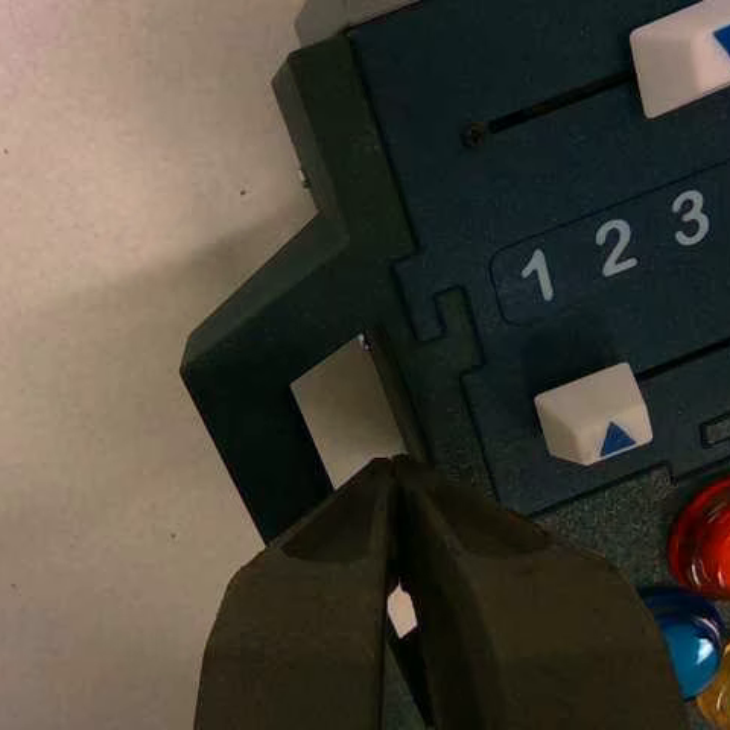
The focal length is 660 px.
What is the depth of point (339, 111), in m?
0.10
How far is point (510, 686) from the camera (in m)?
0.07
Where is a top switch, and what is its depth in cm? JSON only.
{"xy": [706, 46], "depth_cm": 9.6}
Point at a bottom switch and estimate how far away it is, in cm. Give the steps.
Location: (593, 414)
Opposite edges: (545, 436), (642, 400)
Size in the image = √((642 - 545)² + (436 - 400)²) = 103 px
True size ≈ 1.8 cm
Distance = focal length × true size / size in the image = 660 × 1.8 / 103 = 11.5 cm
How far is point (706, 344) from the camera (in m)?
0.13
